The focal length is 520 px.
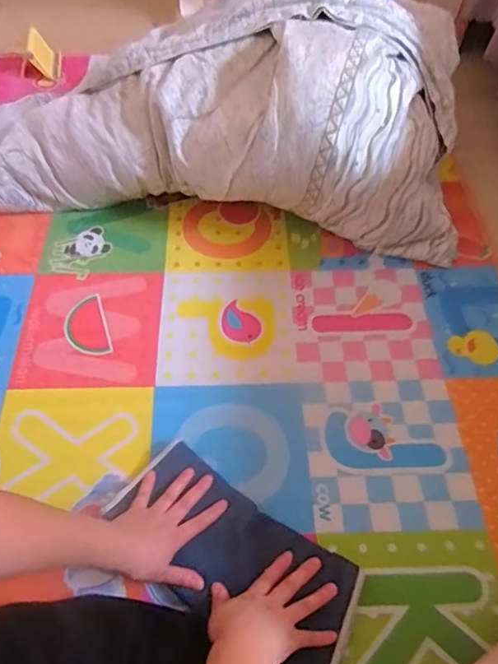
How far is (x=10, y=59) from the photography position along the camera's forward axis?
1232mm

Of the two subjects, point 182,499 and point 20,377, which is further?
point 20,377

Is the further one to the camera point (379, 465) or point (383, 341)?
point (383, 341)

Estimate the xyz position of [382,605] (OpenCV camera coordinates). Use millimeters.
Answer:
(156, 319, 588)

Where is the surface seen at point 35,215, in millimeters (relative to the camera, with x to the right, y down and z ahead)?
(-383, -207, 945)

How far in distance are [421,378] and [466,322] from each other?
137mm

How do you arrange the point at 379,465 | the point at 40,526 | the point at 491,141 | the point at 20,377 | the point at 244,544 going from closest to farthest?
the point at 40,526, the point at 244,544, the point at 379,465, the point at 20,377, the point at 491,141

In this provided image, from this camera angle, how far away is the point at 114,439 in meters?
0.706

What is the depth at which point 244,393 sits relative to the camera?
0.752 metres

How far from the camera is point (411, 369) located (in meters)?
0.773

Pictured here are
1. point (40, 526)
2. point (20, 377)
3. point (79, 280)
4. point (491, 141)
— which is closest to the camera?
point (40, 526)

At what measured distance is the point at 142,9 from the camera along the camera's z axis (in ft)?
5.266

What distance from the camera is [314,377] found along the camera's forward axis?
76.7 centimetres

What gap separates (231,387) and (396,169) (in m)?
0.395

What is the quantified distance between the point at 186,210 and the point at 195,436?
454mm

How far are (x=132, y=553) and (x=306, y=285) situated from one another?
494 millimetres

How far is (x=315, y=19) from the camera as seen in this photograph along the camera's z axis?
818 mm

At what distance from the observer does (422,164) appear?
80.8 centimetres

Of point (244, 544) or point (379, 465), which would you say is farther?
point (379, 465)

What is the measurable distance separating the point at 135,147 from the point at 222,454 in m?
0.515

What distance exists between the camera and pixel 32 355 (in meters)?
0.786

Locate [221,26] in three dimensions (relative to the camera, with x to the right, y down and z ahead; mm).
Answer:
(-43, -478, 845)

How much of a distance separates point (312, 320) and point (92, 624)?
51.7 centimetres
